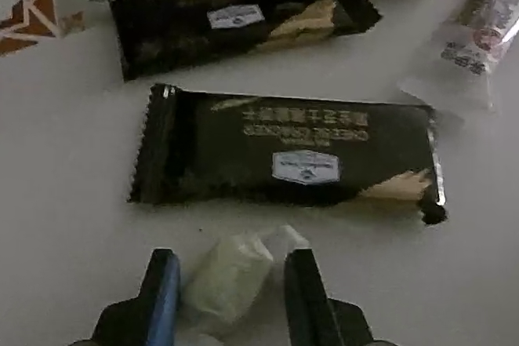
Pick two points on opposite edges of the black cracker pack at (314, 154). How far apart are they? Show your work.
True size ≈ 8.9 cm
Opposite edges: (141, 142), (438, 164)
Size in pixels = √((438 − 141)² + (164 − 142)²) = 298 px
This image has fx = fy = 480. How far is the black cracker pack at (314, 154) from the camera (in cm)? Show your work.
Depth = focal length × true size ÷ size in pixels = 480 × 8.9 ÷ 298 = 14.3 cm
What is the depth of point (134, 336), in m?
0.085
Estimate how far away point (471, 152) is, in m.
0.144
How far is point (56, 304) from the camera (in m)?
0.122
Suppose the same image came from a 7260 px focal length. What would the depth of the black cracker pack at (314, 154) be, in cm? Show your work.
Depth = focal length × true size ÷ size in pixels = 7260 × 8.9 ÷ 298 = 216.8 cm
